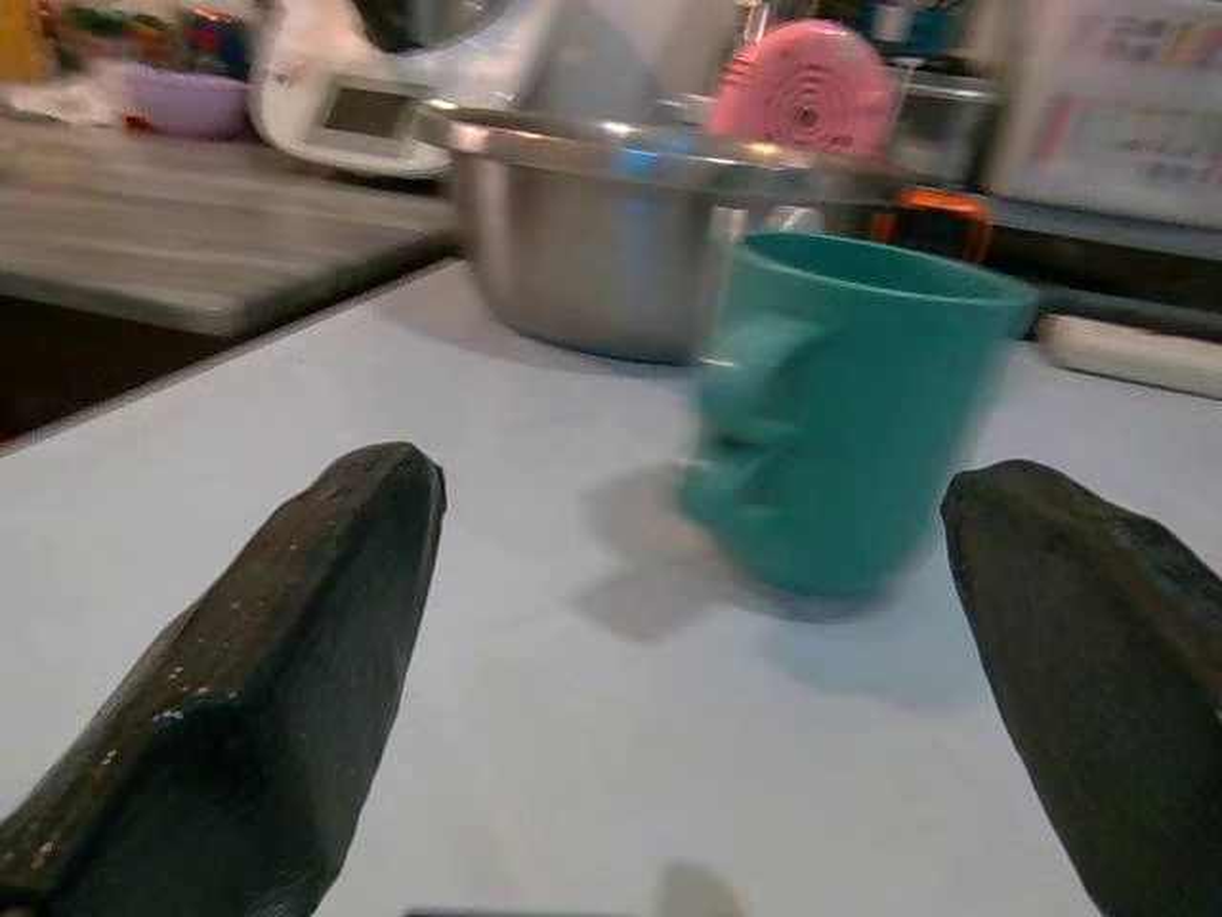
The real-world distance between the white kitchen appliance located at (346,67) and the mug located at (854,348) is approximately 770 mm.
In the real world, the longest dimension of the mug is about 114 mm.
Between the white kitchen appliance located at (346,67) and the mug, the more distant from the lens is the white kitchen appliance.
